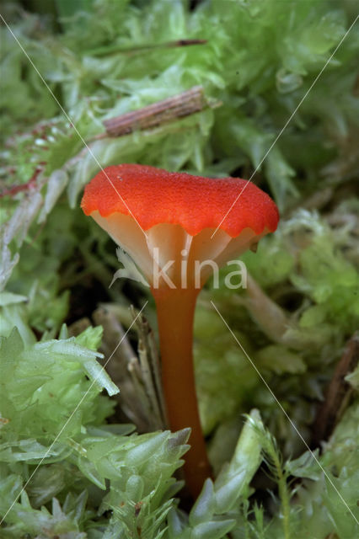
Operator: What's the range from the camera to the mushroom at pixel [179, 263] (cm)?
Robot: 7.3 cm.
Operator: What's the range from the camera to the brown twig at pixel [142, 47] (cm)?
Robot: 9.9 cm.
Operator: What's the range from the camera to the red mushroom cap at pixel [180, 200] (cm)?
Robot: 6.7 cm.
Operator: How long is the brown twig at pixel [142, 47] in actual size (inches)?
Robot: Approximately 0.6 in.
